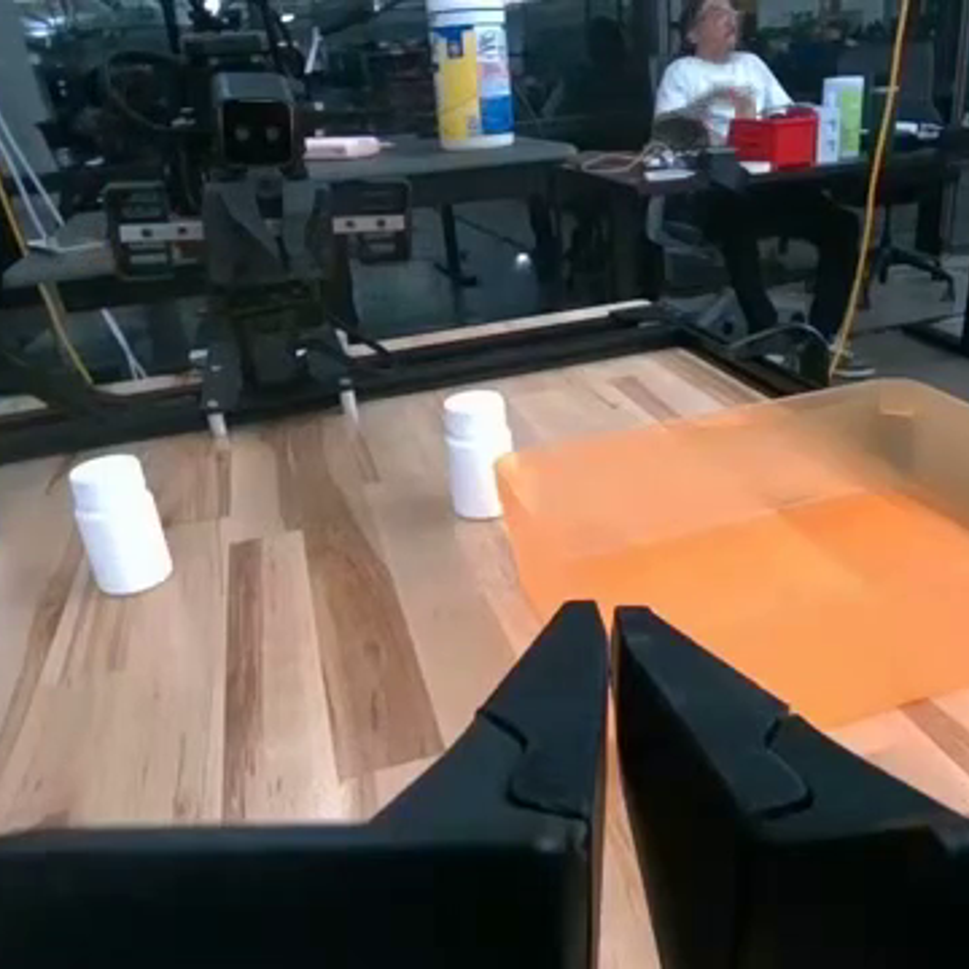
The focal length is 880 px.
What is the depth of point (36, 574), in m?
0.515
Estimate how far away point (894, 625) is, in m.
0.326
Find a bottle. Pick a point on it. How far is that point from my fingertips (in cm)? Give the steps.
Where the fingertips would meet: at (619, 635), depth ≈ 10.9 cm
Bottle: at (122, 534), depth ≈ 47.5 cm
Ahead = object depth − fingertip depth = 47.5 − 10.9 = 36.6 cm
Right of the fingertips ≈ -23.6 cm
Down from the fingertips ≈ 0.7 cm
Distance = √(ahead² + right² + down²) = √(36.6² + (-23.6)² + 0.7²) = 43.6 cm
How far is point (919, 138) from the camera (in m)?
2.771
